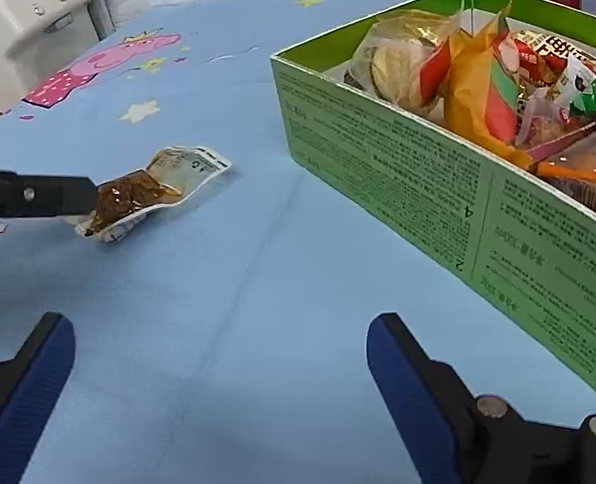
So how far away from us is the point at (444,319) in this picture?
A) 28.5 inches B) 7.0 inches C) 14.1 inches D) 57.8 inches
B) 7.0 inches
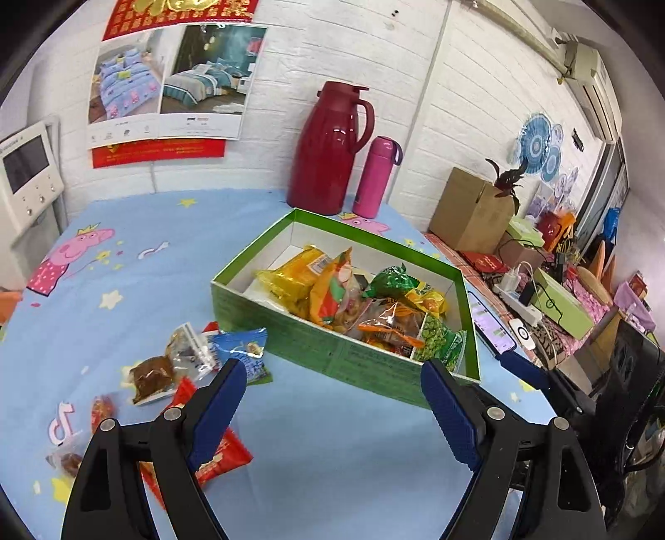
So how far away from us is the point at (119,262) in this picture?
A) 4.1 inches B) 2.4 inches C) 11.8 inches D) 6.9 inches
C) 11.8 inches
